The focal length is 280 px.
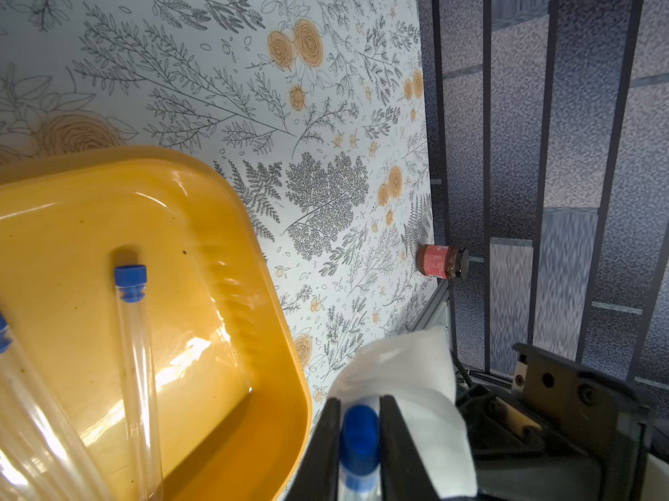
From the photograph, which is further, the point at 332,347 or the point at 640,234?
the point at 640,234

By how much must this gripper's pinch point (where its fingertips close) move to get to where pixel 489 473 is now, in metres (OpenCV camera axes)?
(0.054, 0.034, 0.013)

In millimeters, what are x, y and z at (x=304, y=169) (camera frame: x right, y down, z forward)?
(-29, -80, 298)

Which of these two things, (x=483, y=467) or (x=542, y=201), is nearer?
(x=483, y=467)

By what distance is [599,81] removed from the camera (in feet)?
1.252

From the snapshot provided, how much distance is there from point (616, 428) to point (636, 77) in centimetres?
49.6

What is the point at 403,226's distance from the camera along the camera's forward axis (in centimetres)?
47.7

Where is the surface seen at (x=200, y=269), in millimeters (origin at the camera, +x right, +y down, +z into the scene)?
(-100, 13, 223)

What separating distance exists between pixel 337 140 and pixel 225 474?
0.324 m

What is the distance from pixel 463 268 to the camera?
1.582 ft

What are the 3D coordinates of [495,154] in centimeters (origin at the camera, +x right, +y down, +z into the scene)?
(30.5, -16.9, 50.6)

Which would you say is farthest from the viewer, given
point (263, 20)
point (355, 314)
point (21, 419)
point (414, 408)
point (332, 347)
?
point (355, 314)

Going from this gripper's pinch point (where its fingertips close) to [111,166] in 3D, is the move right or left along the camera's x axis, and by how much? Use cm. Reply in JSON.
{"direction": "left", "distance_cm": 10.4}

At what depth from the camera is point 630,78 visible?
0.361 meters

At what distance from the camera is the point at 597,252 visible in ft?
1.518

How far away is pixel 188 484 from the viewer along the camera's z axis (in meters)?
0.234

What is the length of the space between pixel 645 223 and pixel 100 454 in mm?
696

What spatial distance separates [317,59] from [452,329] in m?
0.668

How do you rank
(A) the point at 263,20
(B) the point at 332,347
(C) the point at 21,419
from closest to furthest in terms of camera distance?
(C) the point at 21,419, (A) the point at 263,20, (B) the point at 332,347

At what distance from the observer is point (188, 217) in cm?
20.6

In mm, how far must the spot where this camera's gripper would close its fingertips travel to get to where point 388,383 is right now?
13

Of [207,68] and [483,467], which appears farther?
[207,68]

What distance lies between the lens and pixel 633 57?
353 mm

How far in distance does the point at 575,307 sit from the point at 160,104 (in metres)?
0.706

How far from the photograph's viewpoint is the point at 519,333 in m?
0.620

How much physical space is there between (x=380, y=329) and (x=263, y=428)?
9.13 inches

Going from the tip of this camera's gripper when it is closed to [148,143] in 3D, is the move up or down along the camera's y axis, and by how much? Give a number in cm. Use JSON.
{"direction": "up", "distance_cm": 11.5}
